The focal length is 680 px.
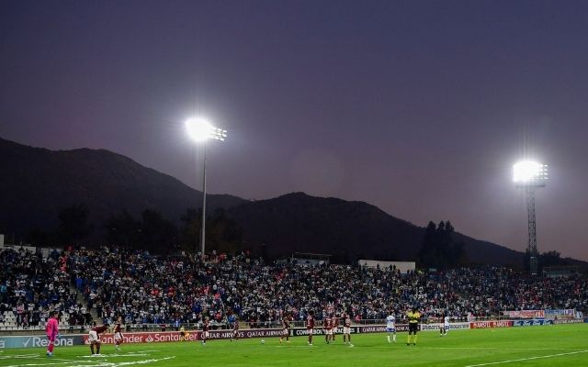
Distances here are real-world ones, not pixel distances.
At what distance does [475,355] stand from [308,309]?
3985cm

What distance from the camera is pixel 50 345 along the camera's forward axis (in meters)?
35.5

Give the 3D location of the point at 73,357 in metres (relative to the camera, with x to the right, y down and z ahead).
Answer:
(-11.43, 9.01, 35.00)

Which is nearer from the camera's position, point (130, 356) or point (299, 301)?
point (130, 356)

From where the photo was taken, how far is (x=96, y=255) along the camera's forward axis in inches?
2527

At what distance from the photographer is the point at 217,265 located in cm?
7481

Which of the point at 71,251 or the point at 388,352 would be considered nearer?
the point at 388,352

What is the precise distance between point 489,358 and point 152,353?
710 inches

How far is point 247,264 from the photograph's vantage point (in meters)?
79.9

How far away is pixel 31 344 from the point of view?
4506cm

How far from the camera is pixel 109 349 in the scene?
42.5 metres

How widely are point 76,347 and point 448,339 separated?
28246 mm

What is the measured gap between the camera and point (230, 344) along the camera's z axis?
1921 inches

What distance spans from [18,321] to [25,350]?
7955 mm

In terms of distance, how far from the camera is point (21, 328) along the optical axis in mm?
47938

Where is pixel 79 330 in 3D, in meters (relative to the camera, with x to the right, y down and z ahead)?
(-15.86, 10.90, 50.03)

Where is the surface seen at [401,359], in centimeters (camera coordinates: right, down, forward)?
(513, 843, 3241)

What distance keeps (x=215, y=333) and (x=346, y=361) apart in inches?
1091

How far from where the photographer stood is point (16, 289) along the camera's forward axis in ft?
170

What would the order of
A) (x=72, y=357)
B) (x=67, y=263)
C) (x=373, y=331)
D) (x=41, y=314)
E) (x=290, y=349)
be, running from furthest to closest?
(x=373, y=331) > (x=67, y=263) > (x=41, y=314) > (x=290, y=349) > (x=72, y=357)

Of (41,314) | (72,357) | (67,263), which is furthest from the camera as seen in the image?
(67,263)

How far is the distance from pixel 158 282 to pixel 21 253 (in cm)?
1265

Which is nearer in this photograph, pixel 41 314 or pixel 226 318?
pixel 41 314
